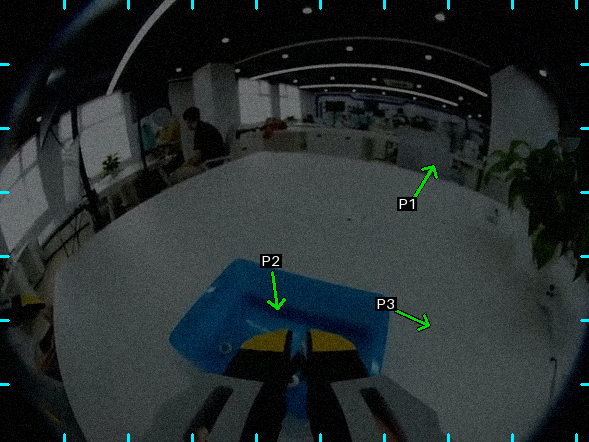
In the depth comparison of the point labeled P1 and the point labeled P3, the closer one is the point labeled P3.
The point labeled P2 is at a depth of 21.1 cm.
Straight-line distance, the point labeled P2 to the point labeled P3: 18.5 cm.
